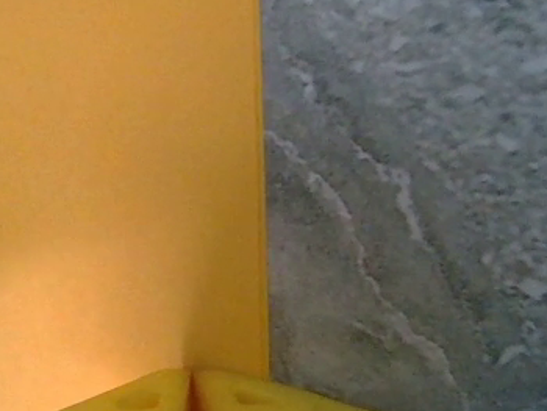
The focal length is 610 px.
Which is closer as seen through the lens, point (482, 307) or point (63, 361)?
point (482, 307)

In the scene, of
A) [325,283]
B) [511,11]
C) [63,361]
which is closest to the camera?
[511,11]

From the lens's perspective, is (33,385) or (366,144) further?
(33,385)

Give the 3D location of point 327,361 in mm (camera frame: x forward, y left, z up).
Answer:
(79, -7, -20)

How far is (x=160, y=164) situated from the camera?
0.075 metres

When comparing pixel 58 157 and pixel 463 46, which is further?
pixel 58 157

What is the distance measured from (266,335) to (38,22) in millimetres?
50

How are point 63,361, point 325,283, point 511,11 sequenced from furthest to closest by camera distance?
point 63,361
point 325,283
point 511,11

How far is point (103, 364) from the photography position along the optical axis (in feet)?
0.314

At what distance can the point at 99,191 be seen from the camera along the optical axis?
0.079 metres

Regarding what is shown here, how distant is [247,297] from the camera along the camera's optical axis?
8.1cm

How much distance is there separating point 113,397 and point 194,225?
25 mm

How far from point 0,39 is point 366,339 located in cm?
5.8

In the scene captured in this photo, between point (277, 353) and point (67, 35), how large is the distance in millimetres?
49

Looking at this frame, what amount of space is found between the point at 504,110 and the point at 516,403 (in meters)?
0.033

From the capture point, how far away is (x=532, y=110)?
0.182ft

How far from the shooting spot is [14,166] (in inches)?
3.20

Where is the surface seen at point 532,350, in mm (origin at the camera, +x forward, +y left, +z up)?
(66, -26, -15)

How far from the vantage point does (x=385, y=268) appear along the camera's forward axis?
0.069 metres

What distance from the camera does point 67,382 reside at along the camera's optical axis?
3.95 inches

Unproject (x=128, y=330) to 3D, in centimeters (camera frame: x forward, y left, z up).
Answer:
(9.0, 2.2, -1.9)

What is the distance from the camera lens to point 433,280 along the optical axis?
0.221 feet
